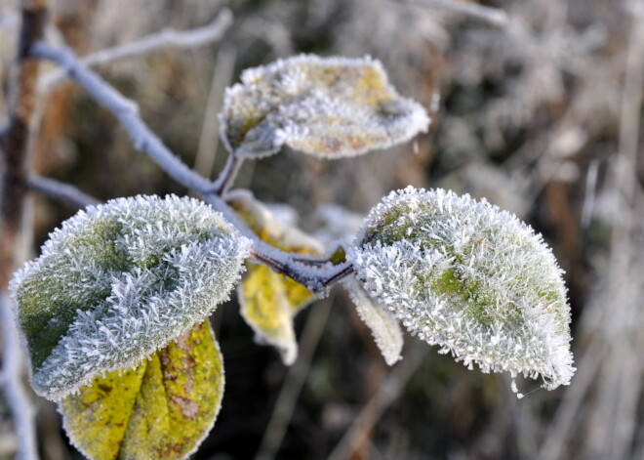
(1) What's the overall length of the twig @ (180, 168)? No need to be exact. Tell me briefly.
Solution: The longest visible dimension of the twig @ (180, 168) is 3 in.
